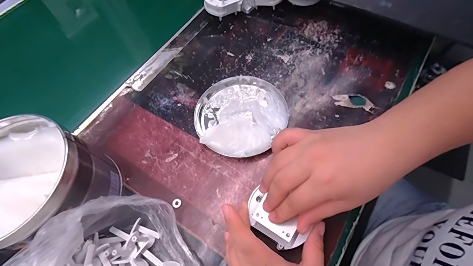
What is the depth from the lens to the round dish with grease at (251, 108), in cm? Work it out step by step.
Opposite edges: (193, 117), (289, 116)
True span across the line of sight ≈ 13.4 cm
Apparent span = √((289 − 193)² + (117 − 116)²) = 96 px
Focal length ≈ 240 px
Depth = focal length × true span ÷ apparent span = 240 × 13.4 ÷ 96 = 33.5 cm
